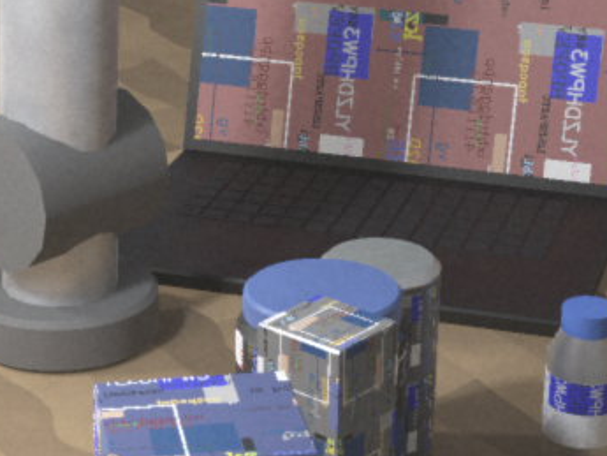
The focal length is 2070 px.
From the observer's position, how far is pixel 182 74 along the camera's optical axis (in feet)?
5.908

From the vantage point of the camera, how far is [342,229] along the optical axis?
144.3cm

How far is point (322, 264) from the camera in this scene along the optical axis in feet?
3.520

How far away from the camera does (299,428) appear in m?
0.765

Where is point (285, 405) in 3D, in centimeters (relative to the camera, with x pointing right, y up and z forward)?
(-0.7, -6.7, 78.2)

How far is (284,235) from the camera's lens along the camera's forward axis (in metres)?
1.435

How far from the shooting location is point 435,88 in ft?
5.044

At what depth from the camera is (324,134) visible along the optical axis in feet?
5.126

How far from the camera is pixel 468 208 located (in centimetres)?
148.5

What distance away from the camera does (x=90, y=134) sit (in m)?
1.227
